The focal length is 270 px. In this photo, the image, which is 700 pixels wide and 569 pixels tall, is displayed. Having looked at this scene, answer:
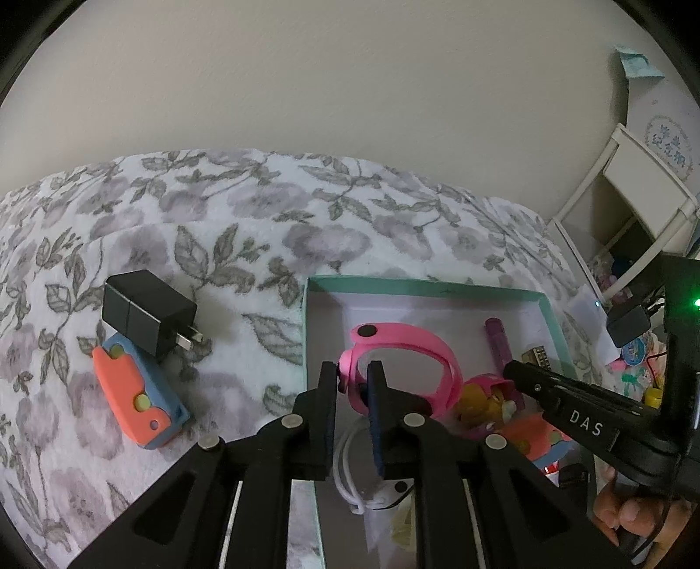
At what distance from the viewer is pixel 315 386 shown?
147 millimetres

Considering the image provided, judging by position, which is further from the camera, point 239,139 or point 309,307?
point 239,139

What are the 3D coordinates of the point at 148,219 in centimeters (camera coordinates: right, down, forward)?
(-18.5, -7.5, 19.1)

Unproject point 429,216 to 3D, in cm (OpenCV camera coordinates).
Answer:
(9.0, -9.4, 28.1)

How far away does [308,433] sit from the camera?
7.1 cm

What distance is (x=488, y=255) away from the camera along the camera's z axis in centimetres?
27.1

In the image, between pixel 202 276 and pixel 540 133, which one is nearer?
pixel 202 276

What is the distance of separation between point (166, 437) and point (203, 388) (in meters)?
0.039

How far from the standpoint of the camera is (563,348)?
191 millimetres

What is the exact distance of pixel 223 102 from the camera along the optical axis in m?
0.237

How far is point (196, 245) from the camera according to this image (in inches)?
7.27

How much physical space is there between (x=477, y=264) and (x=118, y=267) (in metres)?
0.338

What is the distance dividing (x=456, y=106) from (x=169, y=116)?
38.1cm

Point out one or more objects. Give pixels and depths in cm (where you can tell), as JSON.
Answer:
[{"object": "white cable", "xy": [346, 460]}, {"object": "pink wristband", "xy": [420, 350]}, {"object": "green box", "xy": [429, 287], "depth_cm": 18.7}, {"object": "blanket", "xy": [263, 210], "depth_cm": 22.5}]

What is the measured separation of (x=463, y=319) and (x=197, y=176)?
11.70 inches

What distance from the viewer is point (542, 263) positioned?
11.76 inches

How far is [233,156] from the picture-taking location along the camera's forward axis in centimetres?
26.4

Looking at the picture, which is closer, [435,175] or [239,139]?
[239,139]
